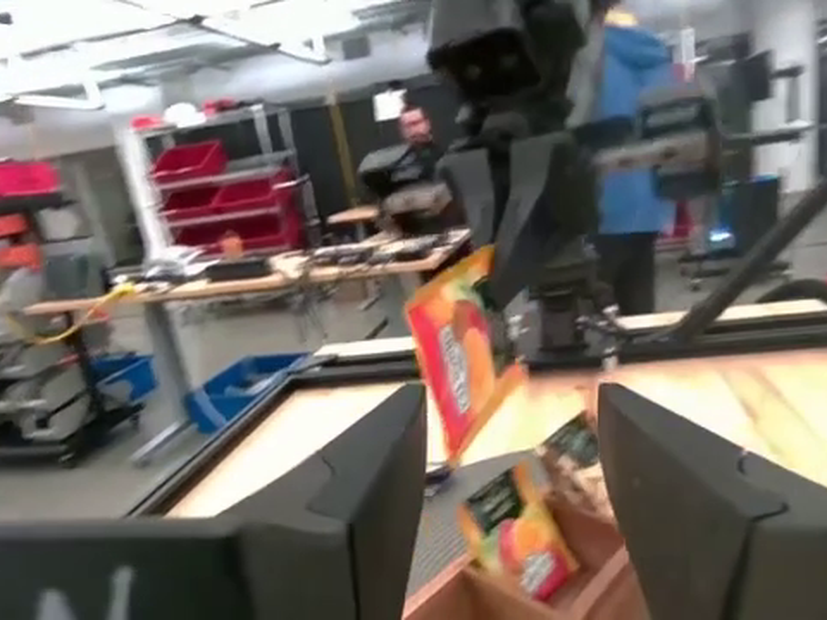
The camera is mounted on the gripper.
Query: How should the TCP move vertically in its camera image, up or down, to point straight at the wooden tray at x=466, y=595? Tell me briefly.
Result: Down from the camera's view.
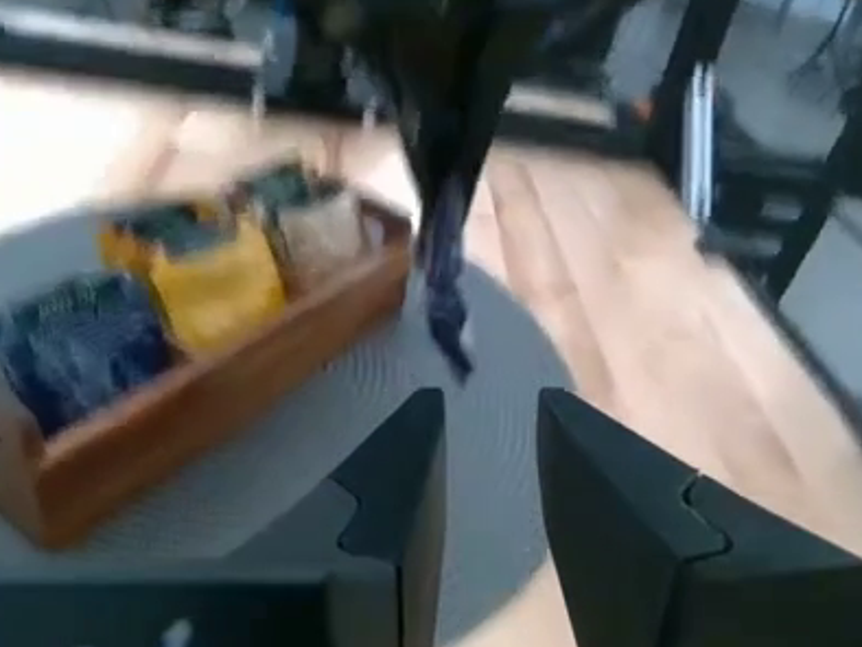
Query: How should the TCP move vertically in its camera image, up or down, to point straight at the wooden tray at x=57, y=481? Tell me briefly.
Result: Down from the camera's view.
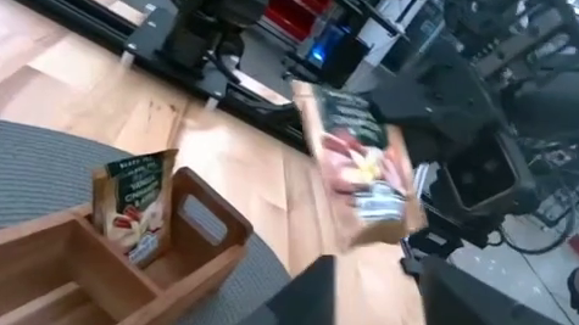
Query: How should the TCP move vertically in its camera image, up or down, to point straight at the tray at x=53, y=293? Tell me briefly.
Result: Down from the camera's view.
